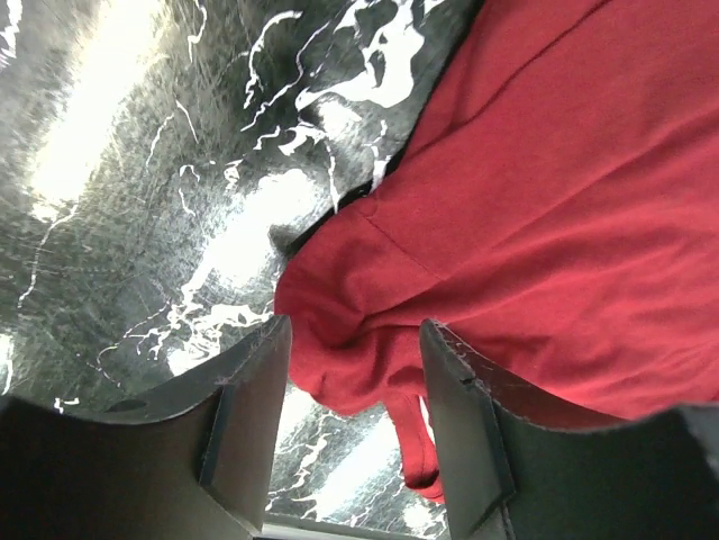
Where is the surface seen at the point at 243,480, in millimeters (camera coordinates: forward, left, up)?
(95, 26, -45)

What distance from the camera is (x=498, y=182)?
0.207 meters

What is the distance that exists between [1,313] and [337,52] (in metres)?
0.188

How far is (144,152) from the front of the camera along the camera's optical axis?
176mm

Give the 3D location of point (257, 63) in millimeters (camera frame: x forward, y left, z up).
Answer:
(170, 40, 82)

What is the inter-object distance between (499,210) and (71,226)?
0.634 feet

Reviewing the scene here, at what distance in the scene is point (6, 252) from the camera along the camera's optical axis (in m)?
0.183

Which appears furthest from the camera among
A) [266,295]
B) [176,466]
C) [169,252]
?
[266,295]

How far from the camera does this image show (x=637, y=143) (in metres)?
0.213

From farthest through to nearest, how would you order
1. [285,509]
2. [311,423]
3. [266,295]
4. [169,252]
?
[285,509] > [311,423] > [266,295] > [169,252]

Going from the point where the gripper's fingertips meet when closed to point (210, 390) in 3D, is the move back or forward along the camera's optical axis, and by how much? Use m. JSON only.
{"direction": "back", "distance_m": 0.065}

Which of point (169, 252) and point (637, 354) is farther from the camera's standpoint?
point (637, 354)

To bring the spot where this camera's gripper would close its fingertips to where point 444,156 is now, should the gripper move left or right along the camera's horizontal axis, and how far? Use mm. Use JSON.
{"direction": "right", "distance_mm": 39}

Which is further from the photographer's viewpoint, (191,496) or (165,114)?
(165,114)

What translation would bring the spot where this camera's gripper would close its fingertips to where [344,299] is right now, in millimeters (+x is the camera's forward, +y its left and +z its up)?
(67, 6, 7)

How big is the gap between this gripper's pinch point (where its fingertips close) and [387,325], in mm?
85

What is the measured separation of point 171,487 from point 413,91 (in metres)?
0.177

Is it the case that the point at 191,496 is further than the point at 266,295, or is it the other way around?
the point at 266,295

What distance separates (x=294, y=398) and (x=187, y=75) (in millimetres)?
185

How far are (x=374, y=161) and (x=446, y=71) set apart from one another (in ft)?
0.161

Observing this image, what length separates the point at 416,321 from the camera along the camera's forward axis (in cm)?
23.2

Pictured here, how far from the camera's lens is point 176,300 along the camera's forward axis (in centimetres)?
21.4

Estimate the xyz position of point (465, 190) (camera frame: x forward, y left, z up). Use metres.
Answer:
(0.206, -0.049, 0.039)

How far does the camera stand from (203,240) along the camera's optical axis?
201mm

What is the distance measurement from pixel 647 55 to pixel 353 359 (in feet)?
0.647

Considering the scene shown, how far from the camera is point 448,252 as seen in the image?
0.217m

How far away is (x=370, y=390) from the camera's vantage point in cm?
23.8
